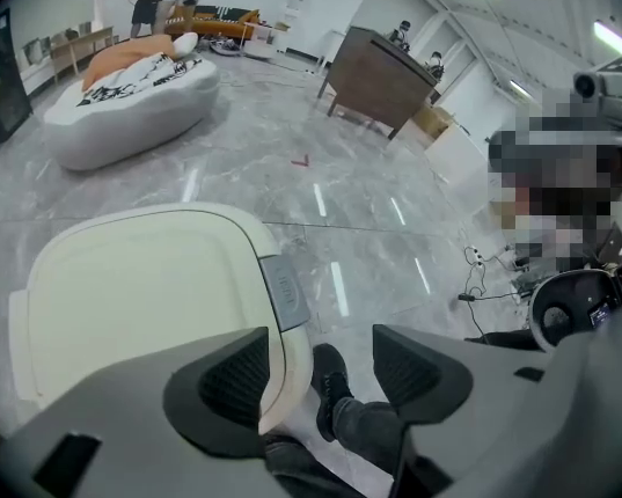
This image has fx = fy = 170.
1. At what distance from the camera does the point located at [331, 386] appear? A rough figure will do. Reply in plain English.
The depth of the point located at [331, 386] is 39 cm.
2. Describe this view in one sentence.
A gripper's two dark-padded fingers point into a large room with a shiny grey marble-look floor, a cream plastic lid close by on the left, and furniture further back.
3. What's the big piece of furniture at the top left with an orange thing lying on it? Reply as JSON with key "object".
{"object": "white sofa"}
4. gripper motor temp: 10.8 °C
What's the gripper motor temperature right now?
The gripper motor is at 10.8 °C.
5. Report the point-to-point distance between the point located at [331, 386] and point [448, 209]. A rough figure will do. Reply in plain English.
Between the point located at [331, 386] and point [448, 209], the distance is 173 cm.
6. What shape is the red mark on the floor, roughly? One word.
L-shaped
